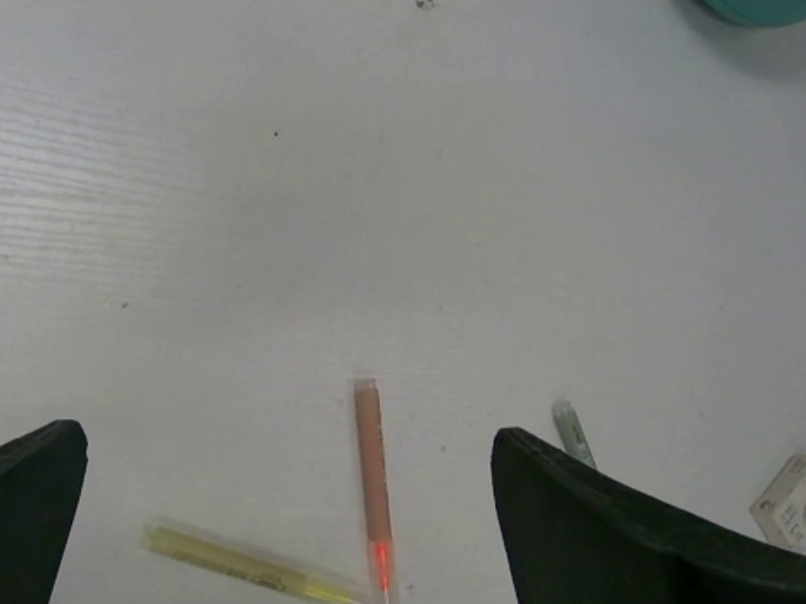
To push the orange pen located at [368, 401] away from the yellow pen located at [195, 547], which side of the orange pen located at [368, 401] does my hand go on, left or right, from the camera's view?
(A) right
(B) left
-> B
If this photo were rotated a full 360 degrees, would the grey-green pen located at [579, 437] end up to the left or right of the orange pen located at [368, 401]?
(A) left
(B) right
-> B
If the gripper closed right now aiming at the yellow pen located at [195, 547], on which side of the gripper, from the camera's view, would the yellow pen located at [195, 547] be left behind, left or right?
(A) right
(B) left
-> B
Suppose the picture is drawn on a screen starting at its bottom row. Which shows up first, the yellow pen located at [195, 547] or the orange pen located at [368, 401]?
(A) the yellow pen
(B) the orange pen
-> A
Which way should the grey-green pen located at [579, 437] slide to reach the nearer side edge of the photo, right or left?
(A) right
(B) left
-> A
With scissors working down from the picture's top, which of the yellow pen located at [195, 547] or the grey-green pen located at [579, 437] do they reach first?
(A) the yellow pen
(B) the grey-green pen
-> B
